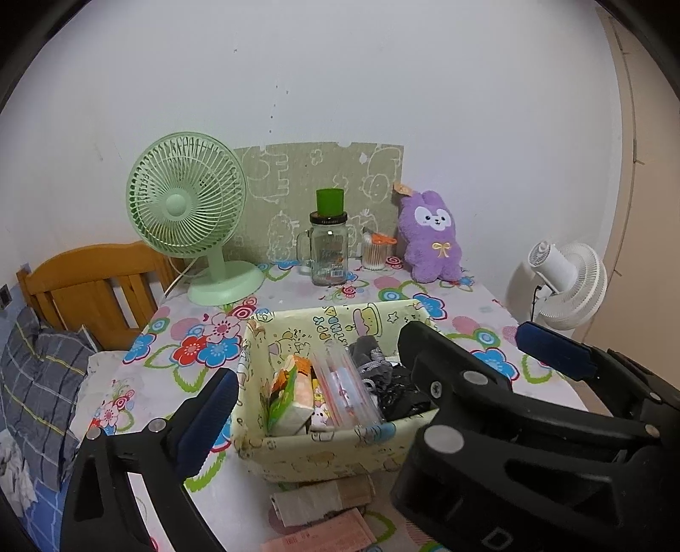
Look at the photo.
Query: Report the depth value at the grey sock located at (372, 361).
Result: 26.2 cm
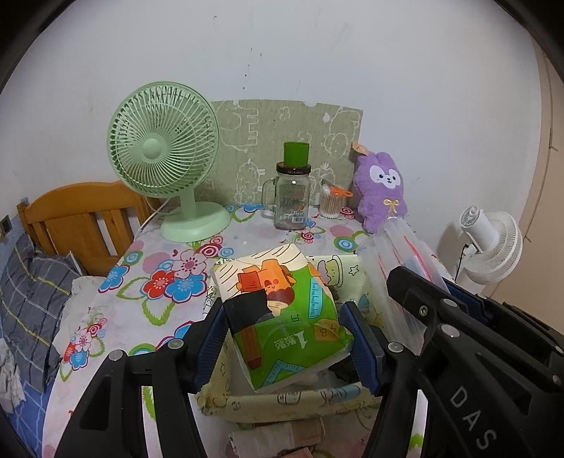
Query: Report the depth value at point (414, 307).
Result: 8.3 cm
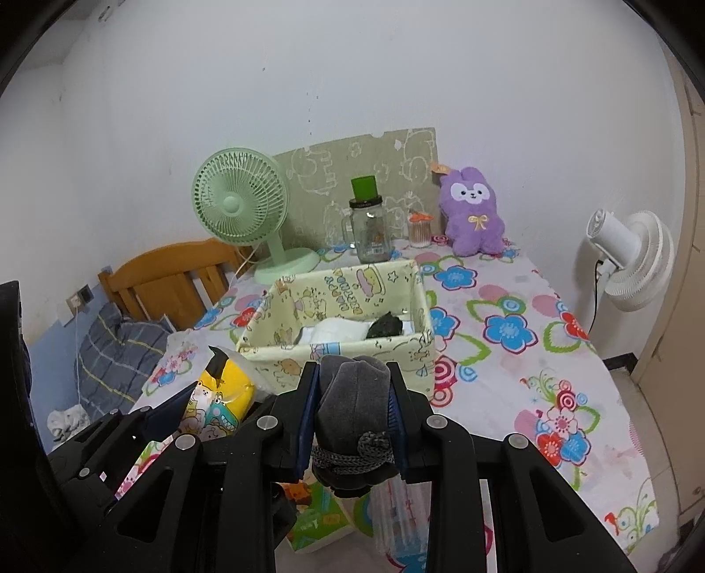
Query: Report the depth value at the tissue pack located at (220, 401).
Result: 12.2 cm
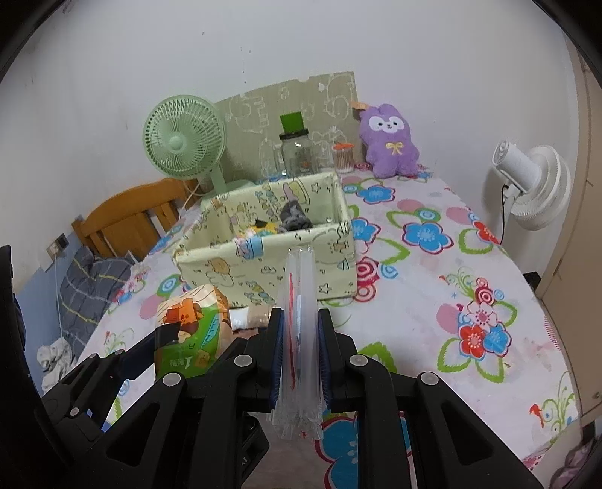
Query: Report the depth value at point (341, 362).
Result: 7.6 cm
